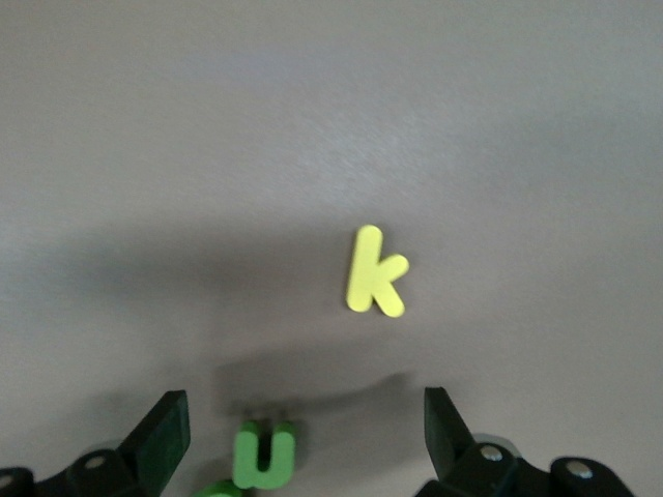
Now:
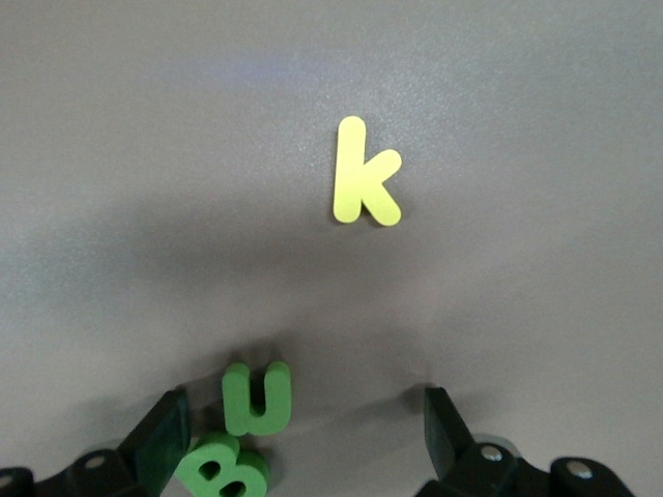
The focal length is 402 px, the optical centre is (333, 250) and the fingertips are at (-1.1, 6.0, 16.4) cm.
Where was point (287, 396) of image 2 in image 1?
[291, 455]
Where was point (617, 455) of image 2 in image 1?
out of view
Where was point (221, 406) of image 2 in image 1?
[230, 459]
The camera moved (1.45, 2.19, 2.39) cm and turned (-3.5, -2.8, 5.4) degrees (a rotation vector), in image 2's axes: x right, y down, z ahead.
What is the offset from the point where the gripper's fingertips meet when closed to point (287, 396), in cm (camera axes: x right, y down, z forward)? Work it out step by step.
Same point in image 1: (291, 455)
Lens distortion: small
Without the rotation = (291, 455) rotated by (3.5, 2.8, -5.4) degrees = (329, 426)
Shift in x = 329 − 287 = 42 px
Pixels from centre = 329 − 333 = -4 px
Depth = (focal length × move right − pixels from centre × move ahead) / shift = (402 × 1.45 − (-4) × 2.39) / 42 = (582.9 − (-9.56)) / 42 = 592.46 / 42 = 14.1 cm
Right of the camera = (x − centre x) × depth / focal length = (287 − 333) × 14.1 / 402 = -1.6 cm
Down from the camera = (y − centre y) × depth / focal length = (396 − 250) × 14.1 / 402 = 5.1 cm
Offset = (right, down, depth) − fingertips = (-1.6, 5.1, 14.1) − (-1.1, 6.0, 16.4) = (-0.5, -0.9, -2.3) cm
Between the fingers? maybe
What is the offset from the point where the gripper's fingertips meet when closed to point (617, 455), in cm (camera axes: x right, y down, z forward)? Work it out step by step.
Same point in image 1: out of view, so can't triangulate
Estimated depth ≈ 15.4 cm
Right of the camera = (x − centre x) × depth / focal length = (617 − 333) × 15.4 / 402 = 10.9 cm
Down from the camera = (y − centre y) × depth / focal length = (455 − 250) × 15.4 / 402 = 7.9 cm
Offset = (right, down, depth) − fingertips = (10.9, 7.9, 15.4) − (-1.1, 6.0, 16.4) = (12.0, 1.9, -1.0) cm
Between the fingers? no
